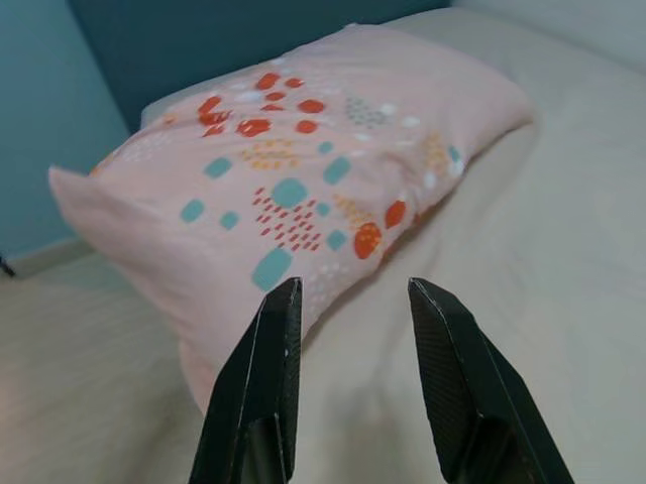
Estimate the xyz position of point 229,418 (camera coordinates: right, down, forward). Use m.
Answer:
(-0.016, 0.030, 0.067)

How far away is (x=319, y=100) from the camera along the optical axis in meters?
0.463

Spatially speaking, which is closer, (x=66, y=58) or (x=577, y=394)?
(x=577, y=394)

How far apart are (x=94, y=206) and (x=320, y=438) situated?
0.331 metres

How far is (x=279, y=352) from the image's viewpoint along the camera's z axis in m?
0.080

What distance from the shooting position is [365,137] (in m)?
0.411

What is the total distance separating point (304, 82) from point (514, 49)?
1.816 feet

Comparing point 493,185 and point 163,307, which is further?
point 493,185

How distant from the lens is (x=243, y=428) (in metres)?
0.066

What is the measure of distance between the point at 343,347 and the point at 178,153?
10.29 inches

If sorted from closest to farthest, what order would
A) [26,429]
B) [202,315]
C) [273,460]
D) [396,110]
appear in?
[273,460] → [202,315] → [396,110] → [26,429]

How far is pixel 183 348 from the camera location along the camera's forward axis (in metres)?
0.485

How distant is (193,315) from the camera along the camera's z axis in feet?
1.204

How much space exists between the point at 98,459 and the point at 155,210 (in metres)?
0.700

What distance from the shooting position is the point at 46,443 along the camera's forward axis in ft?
2.754

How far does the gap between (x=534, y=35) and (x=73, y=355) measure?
1.246 meters

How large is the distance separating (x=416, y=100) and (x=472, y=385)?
18.32 inches

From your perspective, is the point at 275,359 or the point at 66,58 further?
the point at 66,58

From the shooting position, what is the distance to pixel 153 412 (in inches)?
33.68

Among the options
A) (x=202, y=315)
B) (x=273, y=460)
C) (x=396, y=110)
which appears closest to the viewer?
(x=273, y=460)

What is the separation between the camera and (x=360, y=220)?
0.385 m

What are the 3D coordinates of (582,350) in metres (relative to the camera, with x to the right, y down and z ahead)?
(0.250, 0.108, 0.398)

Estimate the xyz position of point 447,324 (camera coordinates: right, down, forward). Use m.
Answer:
(0.026, 0.018, 0.087)
